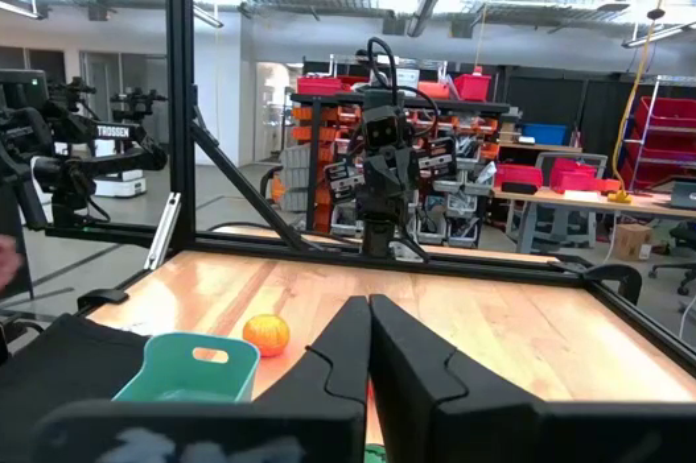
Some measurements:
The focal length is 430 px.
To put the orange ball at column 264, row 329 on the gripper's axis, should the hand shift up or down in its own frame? down
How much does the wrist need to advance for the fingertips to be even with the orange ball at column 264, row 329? 0.305 m
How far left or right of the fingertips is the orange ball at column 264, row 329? 0.075 m to the left
